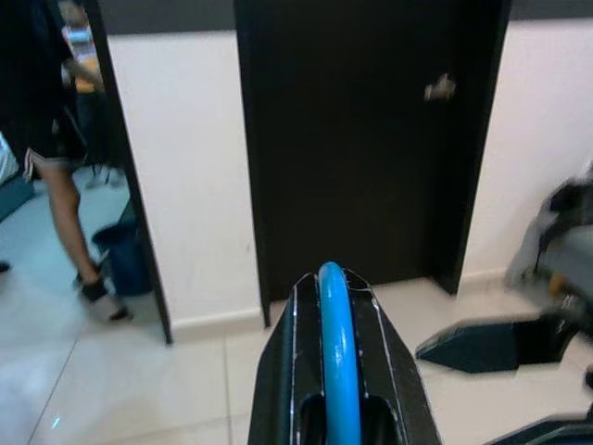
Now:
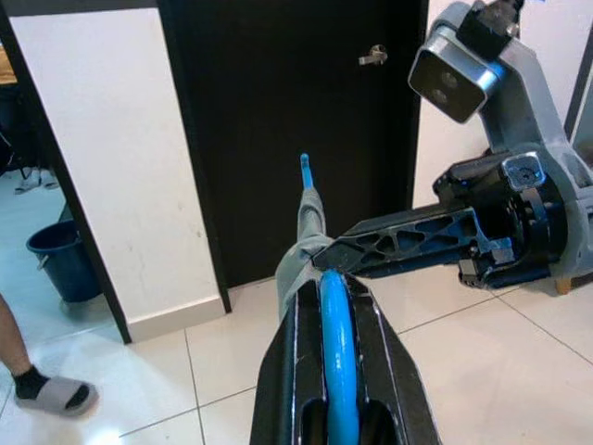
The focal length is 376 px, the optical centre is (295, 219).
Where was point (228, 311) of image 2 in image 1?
[267, 324]
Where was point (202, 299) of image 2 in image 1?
[244, 310]
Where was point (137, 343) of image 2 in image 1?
[178, 344]
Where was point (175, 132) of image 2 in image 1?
[238, 147]
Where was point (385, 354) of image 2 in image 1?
on the gripper
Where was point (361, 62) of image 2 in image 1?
[426, 93]
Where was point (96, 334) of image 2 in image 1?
[142, 330]
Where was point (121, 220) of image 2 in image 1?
[179, 226]
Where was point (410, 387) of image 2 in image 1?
on the gripper
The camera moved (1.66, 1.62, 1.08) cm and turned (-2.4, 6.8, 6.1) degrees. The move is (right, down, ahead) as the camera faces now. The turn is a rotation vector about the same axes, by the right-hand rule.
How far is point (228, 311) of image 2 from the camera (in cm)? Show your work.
In image 1: (267, 324)
Lens distortion: small
Corrected for the turn = (267, 324) rotated by (2.4, -6.8, -6.1) degrees = (233, 313)
Disparity in x = 233 - 228 = 5 px, too small to triangulate
Estimated depth: about 126.8 cm
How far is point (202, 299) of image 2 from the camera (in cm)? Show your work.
In image 1: (244, 310)
Lens distortion: small
Corrected for the turn = (244, 310) rotated by (2.4, -6.8, -6.1) degrees = (208, 303)
Disparity in x = 208 - 202 = 6 px, too small to triangulate
Estimated depth: about 122.5 cm
